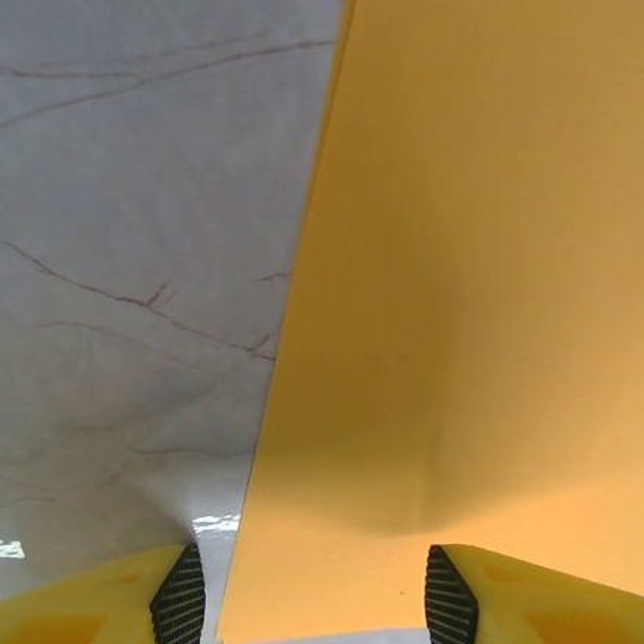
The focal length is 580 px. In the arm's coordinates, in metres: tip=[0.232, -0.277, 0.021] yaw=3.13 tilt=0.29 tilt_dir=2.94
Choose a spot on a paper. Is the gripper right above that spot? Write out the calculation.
Paper: at (534, 346)
Where the gripper would land: (305, 548)
Gap right in the image ≈ 0.037 m
Gap up in the image ≈ 0.034 m
Image right, in the arm's axes = (cos(yaw), sin(yaw)) = (cos(3.13), sin(3.13)) = (-1.000, 0.012)
Image up, in the arm's axes = (-sin(yaw), cos(yaw)) = (-0.012, -1.000)
Move = gap right × image right + gap up × image up = 0.037 × (-1.000, 0.012) + 0.034 × (-0.012, -1.000) = (-0.037, -0.034) m
Target = tip + move = (0.232, -0.277) + (-0.037, -0.034) = (0.195, -0.311) m
Length of the move = √((-0.037)² + (-0.034)²) = 0.050 m
Lined up (within 0.02 m)? 0.050 ≥ 0.02, so no
